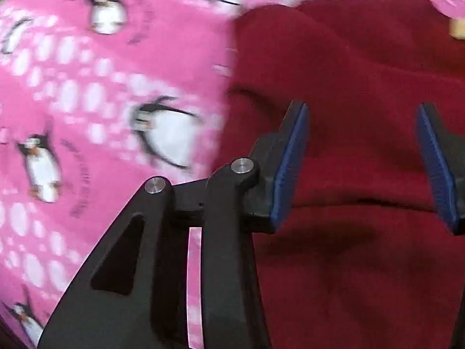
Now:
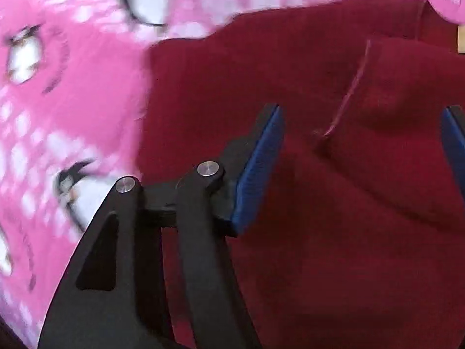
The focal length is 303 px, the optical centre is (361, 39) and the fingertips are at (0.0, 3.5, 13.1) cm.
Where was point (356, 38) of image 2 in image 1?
[384, 21]
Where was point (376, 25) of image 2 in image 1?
[397, 13]
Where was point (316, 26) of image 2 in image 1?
[358, 12]
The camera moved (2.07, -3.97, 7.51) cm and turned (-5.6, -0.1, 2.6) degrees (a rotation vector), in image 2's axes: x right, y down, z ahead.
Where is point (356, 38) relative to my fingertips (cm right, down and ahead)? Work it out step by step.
Match in image 1: (384, 21)
Lens distortion: small
With the camera's turn undone = (384, 21) rotated by (5.6, 0.1, -2.6) degrees = (383, -10)
Parallax in y = -10 − 38 = -48 px
Pixels from centre = -10 − 39 = -49 px
Depth = (focal length × move down − pixels from centre × move ahead) ÷ parallax = (303 × (-3.97) − (-49) × 7.51) ÷ (-48) = (-1202.91 − (-367.99)) ÷ (-48) = -834.92 ÷ (-48) = 17.4 cm
Right of the camera = (x − centre x) × depth ÷ focal length = (356 − 361) × 17.4 ÷ 303 = -0.3 cm
Down from the camera = (y − centre y) × depth ÷ focal length = (38 − 39) × 17.4 ÷ 303 = -0.1 cm
Offset = (right, down, depth) − fingertips = (-0.3, -0.1, 17.4) − (0.0, 3.5, 13.1) = (-0.3, -3.6, 4.3) cm
Between the fingers? no
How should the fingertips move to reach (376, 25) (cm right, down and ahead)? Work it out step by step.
Match in image 1: (397, 13)
Lens distortion: small
With the camera's turn undone = (397, 13) rotated by (5.6, 0.1, -2.6) degrees = (396, -19)
Parallax in y = -19 − 25 = -44 px
Pixels from centre = -19 − 39 = -58 px
Depth = (focal length × move down − pixels from centre × move ahead) ÷ parallax = (303 × (-3.97) − (-58) × 7.51) ÷ (-44) = (-1202.91 − (-435.58)) ÷ (-44) = -767.33 ÷ (-44) = 17.4 cm
Right of the camera = (x − centre x) × depth ÷ focal length = (376 − 361) × 17.4 ÷ 303 = 0.9 cm
Down from the camera = (y − centre y) × depth ÷ focal length = (25 − 39) × 17.4 ÷ 303 = -0.8 cm
Offset = (right, down, depth) − fingertips = (0.9, -0.8, 17.4) − (0.0, 3.5, 13.1) = (0.9, -4.3, 4.3) cm
Between the fingers? no
